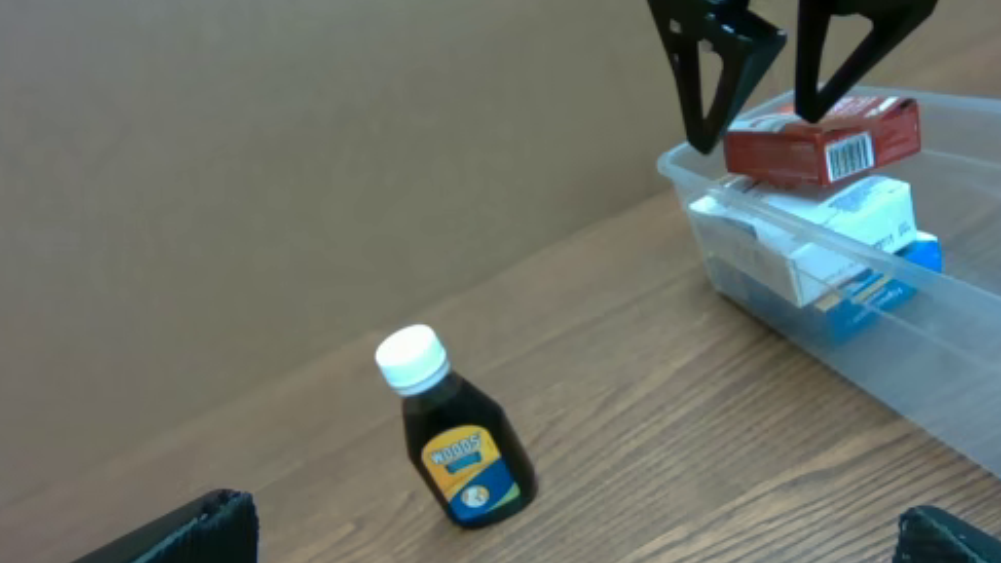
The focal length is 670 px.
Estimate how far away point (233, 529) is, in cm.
8.9
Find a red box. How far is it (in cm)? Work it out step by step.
Position in the image: (788, 151)
Endpoints: (726, 157), (919, 130)
Span in the image = sqrt((919 - 726)^2 + (157 - 130)^2) = 195 px
Real span ≈ 10.4 cm
Depth = focal length * real span / span in the image = 670 * 10.4 / 195 = 35.7 cm
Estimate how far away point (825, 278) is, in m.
0.309
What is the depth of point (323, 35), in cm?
51.1
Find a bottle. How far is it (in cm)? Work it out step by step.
Position in the image: (469, 457)
Endpoints: (407, 450), (493, 401)
Span in the image = sqrt((493 - 407)^2 + (450 - 401)^2) = 99 px
Real span ≈ 4.8 cm
Depth = focal length * real span / span in the image = 670 * 4.8 / 99 = 32.5 cm
